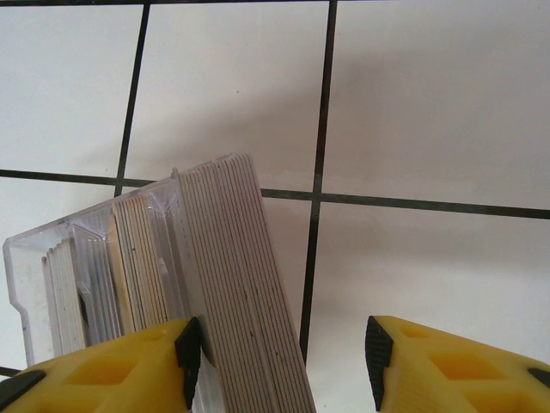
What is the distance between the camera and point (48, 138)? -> 0.18 m.
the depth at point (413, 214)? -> 0.15 m.
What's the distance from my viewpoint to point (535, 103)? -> 0.15 m.
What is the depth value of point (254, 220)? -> 0.08 m.
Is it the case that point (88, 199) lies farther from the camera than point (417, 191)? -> Yep.
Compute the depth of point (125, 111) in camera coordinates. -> 0.18 m.
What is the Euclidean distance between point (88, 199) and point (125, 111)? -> 0.05 m.
